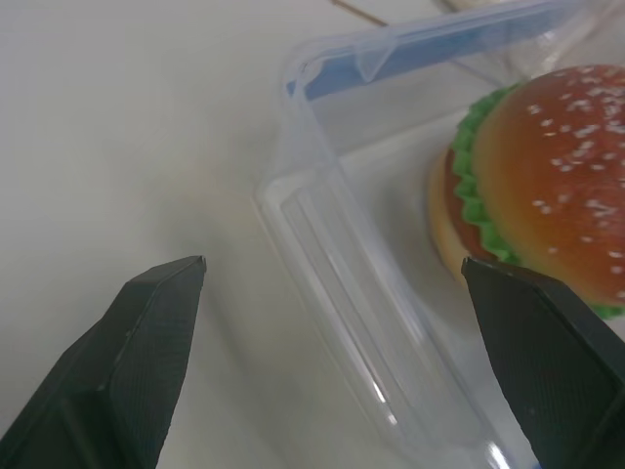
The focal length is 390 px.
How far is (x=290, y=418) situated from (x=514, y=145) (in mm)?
129

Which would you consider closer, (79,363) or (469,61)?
(79,363)

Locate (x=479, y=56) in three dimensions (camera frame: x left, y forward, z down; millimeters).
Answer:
(-95, 218, -103)

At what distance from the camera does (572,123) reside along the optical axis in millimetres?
132

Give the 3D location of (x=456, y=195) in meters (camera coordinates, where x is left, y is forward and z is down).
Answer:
(-0.059, 0.158, -0.017)

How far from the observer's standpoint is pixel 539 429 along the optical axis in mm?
70

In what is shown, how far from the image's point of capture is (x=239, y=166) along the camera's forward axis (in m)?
0.159

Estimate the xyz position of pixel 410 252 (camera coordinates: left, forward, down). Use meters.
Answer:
(-0.044, 0.171, 0.007)

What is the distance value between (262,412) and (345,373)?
0.033 meters

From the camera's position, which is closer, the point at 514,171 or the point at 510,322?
the point at 510,322

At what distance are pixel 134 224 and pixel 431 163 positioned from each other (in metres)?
0.136

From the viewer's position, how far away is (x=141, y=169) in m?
0.148

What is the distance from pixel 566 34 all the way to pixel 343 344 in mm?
234

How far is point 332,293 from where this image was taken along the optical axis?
0.153 meters

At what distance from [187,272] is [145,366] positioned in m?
0.027

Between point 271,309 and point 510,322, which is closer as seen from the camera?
point 510,322

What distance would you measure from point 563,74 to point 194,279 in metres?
0.152

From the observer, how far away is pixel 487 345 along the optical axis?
9.0cm

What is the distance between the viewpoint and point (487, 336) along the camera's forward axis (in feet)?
0.293

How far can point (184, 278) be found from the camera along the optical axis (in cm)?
8.6

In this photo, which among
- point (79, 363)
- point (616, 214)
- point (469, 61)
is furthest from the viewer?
point (469, 61)

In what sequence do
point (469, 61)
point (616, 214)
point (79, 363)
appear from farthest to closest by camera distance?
point (469, 61), point (616, 214), point (79, 363)

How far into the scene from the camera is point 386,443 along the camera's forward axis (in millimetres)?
144
